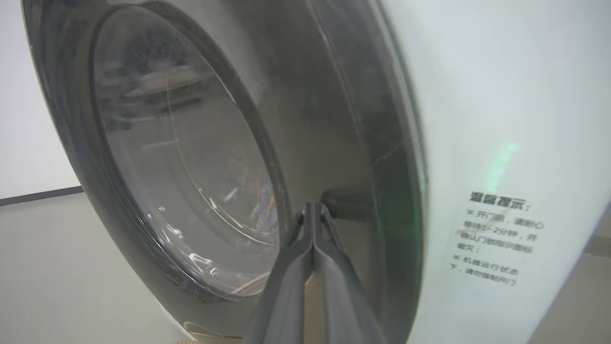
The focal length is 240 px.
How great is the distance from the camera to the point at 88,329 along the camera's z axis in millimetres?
555

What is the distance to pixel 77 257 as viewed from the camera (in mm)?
815

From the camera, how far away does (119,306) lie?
61.9 centimetres

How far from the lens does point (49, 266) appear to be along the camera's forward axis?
76.8cm

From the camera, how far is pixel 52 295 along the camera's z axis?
657 millimetres

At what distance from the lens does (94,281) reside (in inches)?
27.87
